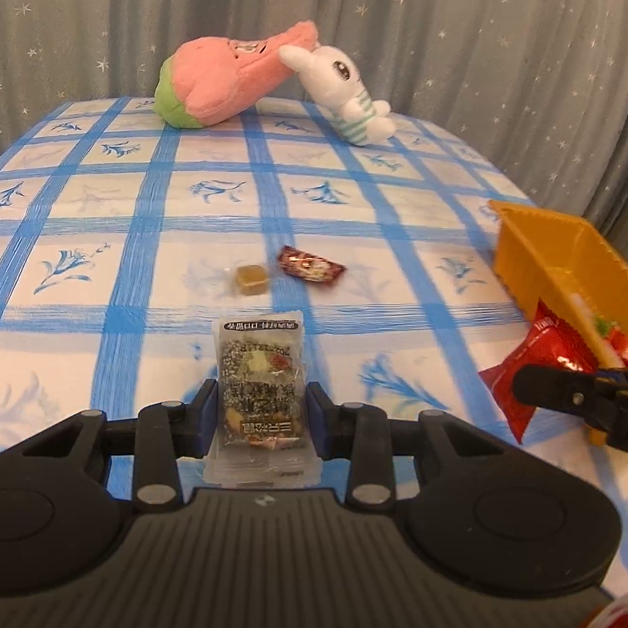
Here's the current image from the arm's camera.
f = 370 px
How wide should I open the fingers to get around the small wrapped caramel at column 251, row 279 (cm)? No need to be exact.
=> Approximately 3 cm.
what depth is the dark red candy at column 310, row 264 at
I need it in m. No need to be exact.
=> Approximately 0.28 m.
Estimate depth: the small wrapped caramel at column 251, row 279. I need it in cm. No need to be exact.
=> Approximately 27 cm.
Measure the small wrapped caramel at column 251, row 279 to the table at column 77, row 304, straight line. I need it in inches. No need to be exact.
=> Approximately 5 in.
